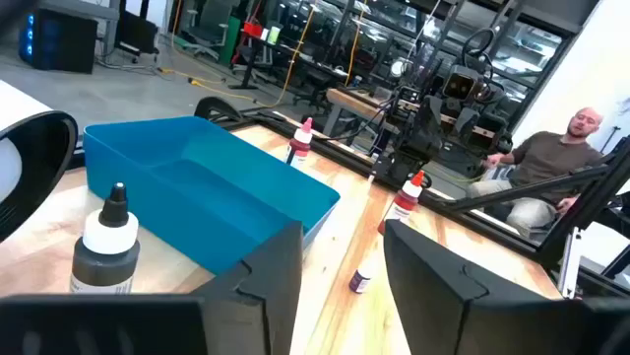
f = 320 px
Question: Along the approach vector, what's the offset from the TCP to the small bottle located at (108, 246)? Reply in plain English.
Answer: The forward distance from the fingertips along the gripper's axis to the small bottle located at (108, 246) is 6.0 centimetres.

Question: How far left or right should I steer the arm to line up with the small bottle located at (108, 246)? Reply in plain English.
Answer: To be in line with the small bottle located at (108, 246), the fingertips should slide 12.9 centimetres to the left.

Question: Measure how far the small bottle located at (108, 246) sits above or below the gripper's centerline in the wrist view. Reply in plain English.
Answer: In the tool frame, the up-or-down offset from the tool line to the small bottle located at (108, 246) is 4.1 centimetres down.

